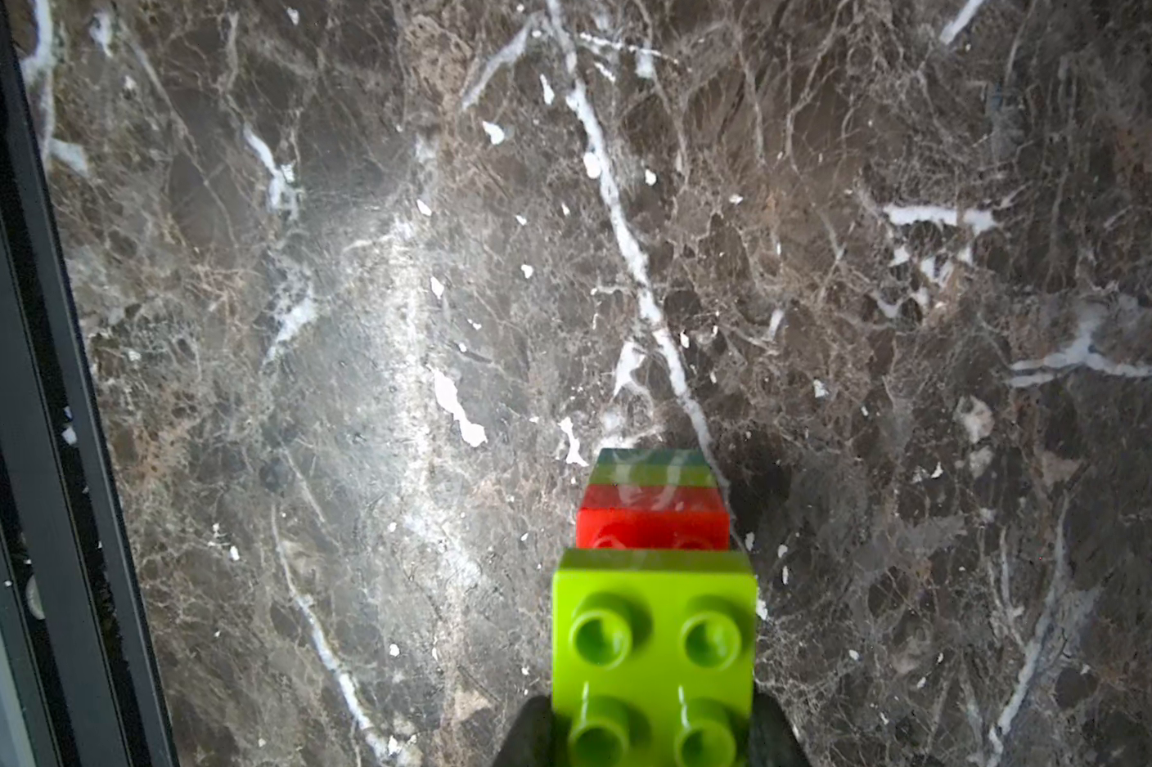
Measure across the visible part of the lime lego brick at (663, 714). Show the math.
Real span ~ 3.0 cm
Opposite edges: (555, 714), (749, 715)
Apparent span = sqrt((749 - 555)**2 + (715 - 714)**2) = 194 px
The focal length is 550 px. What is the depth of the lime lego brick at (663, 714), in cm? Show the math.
Distance = focal length * real span / apparent span = 550 * 3.0 / 194 = 8.5 cm
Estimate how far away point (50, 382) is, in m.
0.203
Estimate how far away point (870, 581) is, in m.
0.205
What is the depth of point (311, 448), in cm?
20.4
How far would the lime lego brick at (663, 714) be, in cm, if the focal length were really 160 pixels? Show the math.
Distance = focal length * real span / apparent span = 160 * 3.0 / 194 = 2.5 cm
